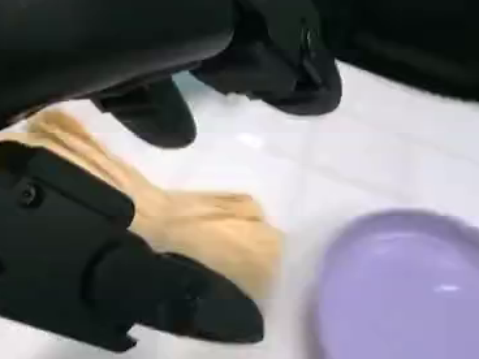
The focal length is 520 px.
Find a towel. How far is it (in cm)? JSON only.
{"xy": [203, 233], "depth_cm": 35.7}
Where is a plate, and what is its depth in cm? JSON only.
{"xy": [457, 350], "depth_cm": 34.5}
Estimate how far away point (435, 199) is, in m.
0.452
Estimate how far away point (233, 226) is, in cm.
36.5
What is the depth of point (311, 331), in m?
0.330
